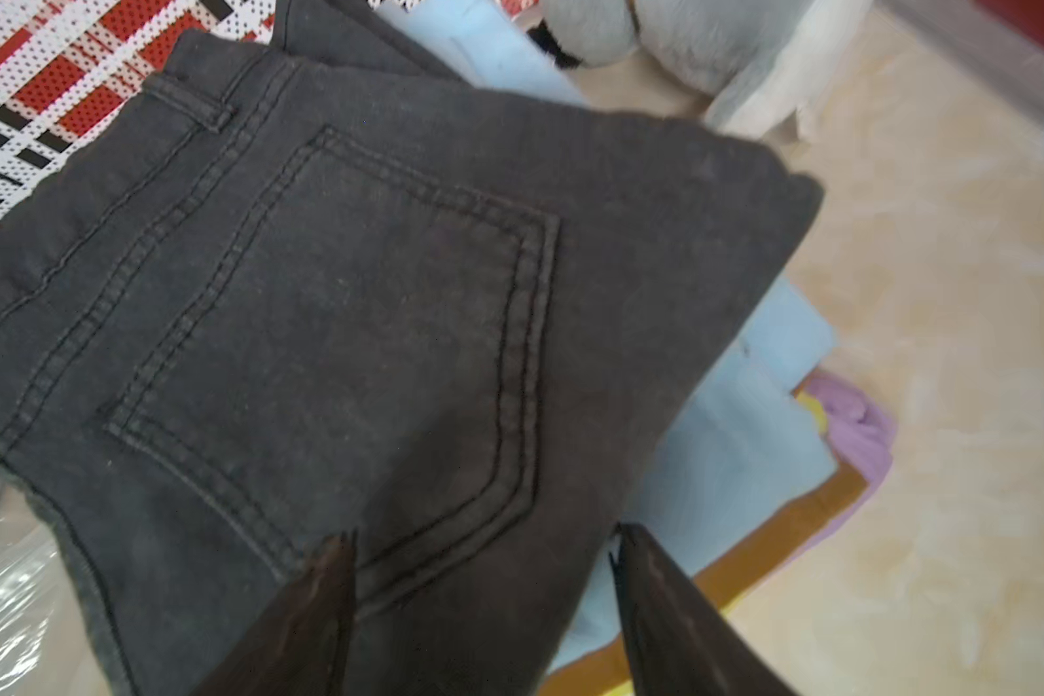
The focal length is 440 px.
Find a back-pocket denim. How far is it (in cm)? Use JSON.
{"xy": [373, 297], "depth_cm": 12.9}
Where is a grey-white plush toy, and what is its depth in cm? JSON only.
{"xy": [744, 5], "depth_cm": 23.0}
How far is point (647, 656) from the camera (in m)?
0.077
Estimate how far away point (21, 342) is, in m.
0.164
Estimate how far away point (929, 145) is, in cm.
26.1
